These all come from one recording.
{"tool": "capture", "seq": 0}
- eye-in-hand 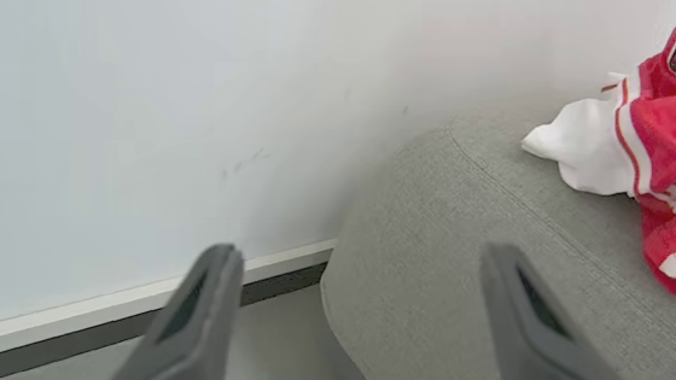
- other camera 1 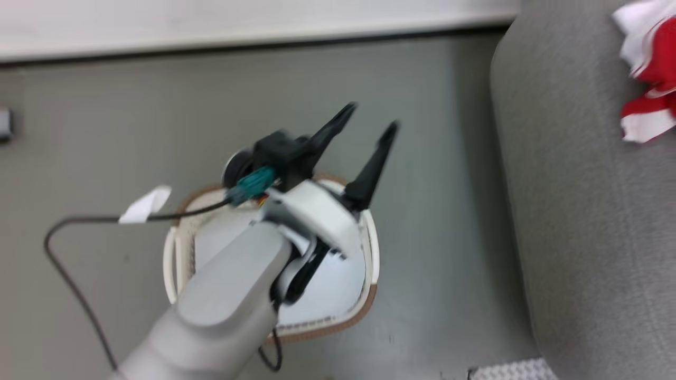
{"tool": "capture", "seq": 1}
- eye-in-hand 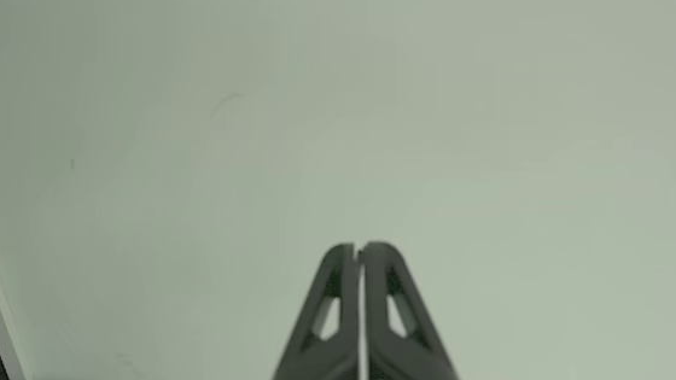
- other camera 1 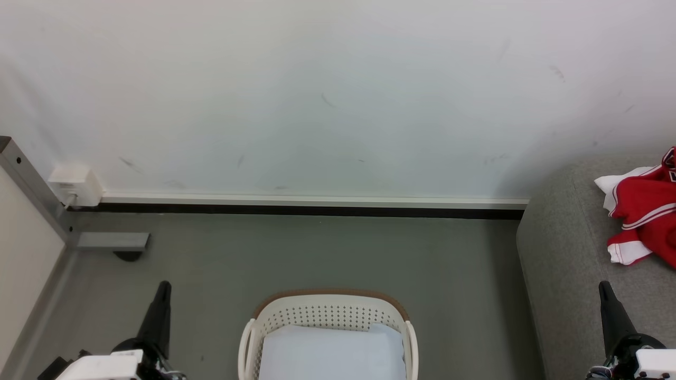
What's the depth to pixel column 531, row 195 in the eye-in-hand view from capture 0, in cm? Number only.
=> 43
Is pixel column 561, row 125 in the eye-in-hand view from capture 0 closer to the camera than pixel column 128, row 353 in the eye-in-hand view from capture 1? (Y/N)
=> Y
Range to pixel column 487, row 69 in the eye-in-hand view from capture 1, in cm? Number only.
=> 58
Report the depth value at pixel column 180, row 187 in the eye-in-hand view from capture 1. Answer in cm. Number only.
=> 65
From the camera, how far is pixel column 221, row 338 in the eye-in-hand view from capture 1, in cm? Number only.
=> 74
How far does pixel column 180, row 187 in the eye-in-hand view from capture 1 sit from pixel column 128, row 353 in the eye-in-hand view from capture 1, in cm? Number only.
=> 26
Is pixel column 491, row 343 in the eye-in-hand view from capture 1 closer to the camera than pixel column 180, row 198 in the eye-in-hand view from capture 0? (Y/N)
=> N
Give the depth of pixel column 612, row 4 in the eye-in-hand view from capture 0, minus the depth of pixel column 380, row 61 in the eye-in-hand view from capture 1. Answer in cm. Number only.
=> 19
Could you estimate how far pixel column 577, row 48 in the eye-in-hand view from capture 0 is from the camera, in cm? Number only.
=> 79
